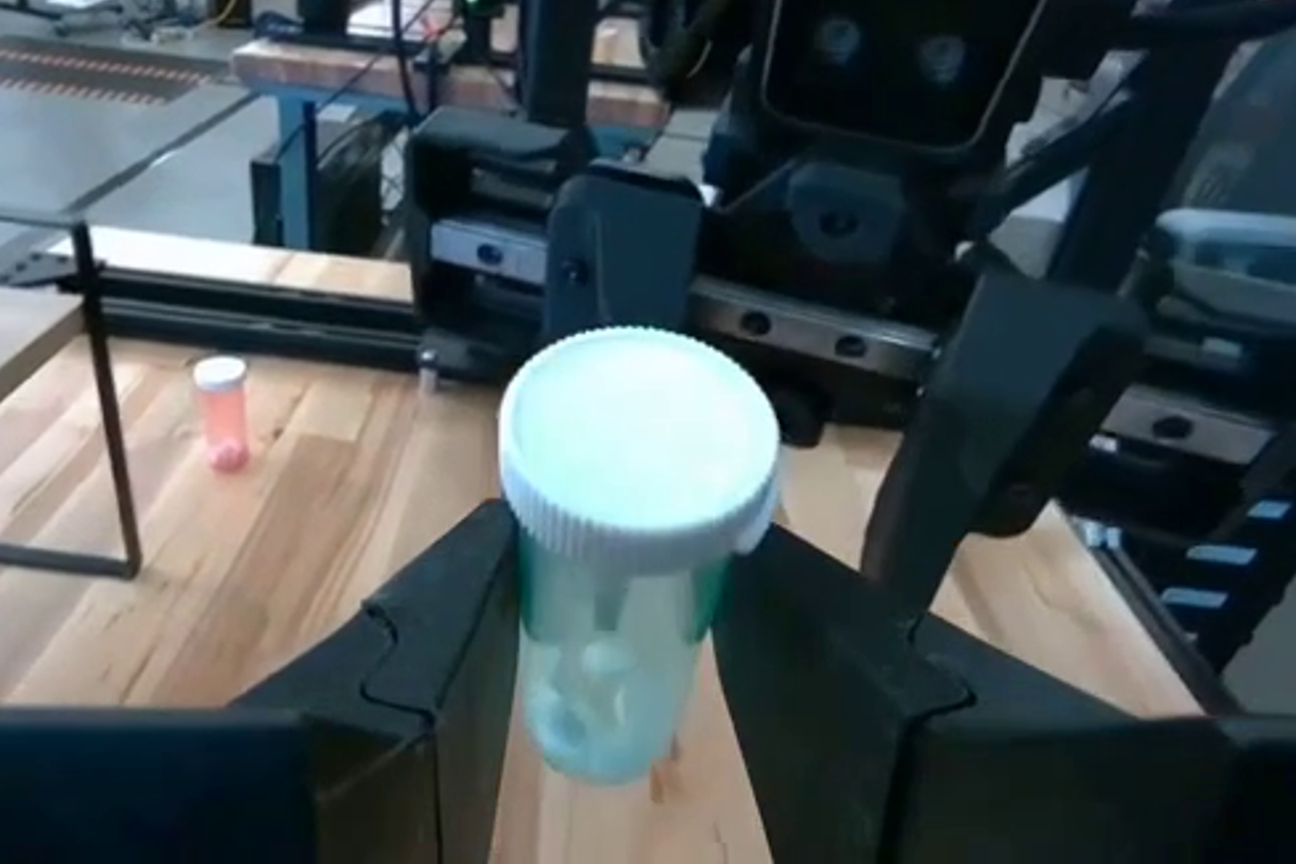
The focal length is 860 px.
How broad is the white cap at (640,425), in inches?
1.1in or so.
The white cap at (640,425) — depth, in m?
Roughly 0.089m from the viewpoint.
